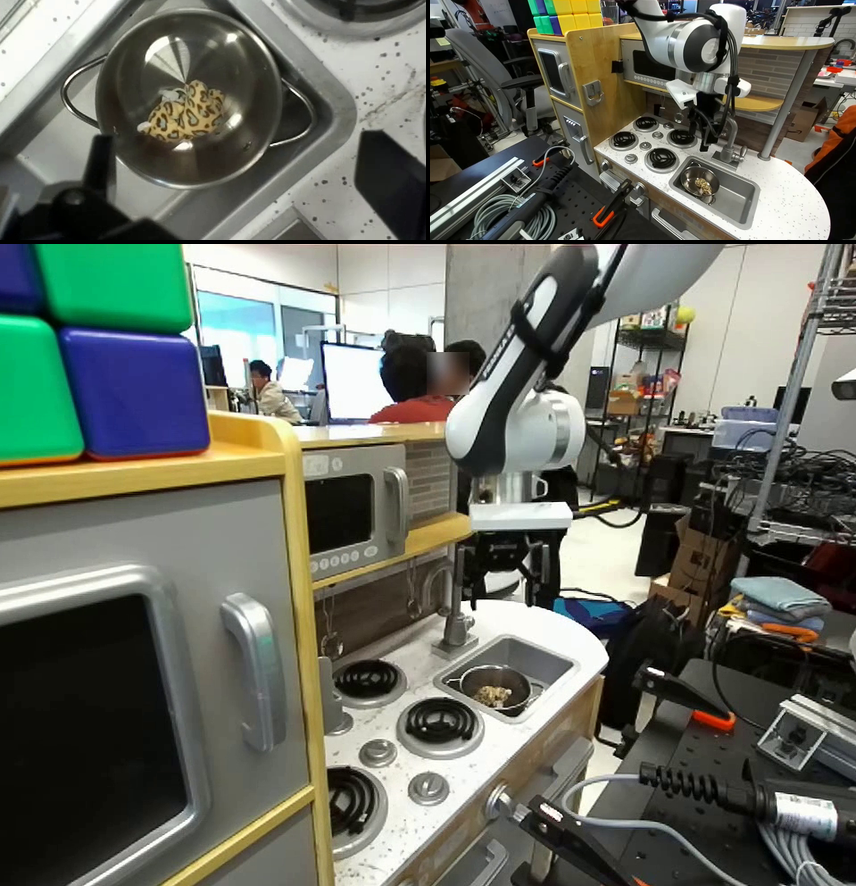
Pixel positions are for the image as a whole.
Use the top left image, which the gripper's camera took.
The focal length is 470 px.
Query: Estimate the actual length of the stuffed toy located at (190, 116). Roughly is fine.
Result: roughly 3 inches
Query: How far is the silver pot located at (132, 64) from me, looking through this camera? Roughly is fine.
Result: roughly 13 inches
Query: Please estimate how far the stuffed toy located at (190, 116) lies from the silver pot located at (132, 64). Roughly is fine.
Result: roughly 2 inches
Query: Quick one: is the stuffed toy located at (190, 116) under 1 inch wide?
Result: no
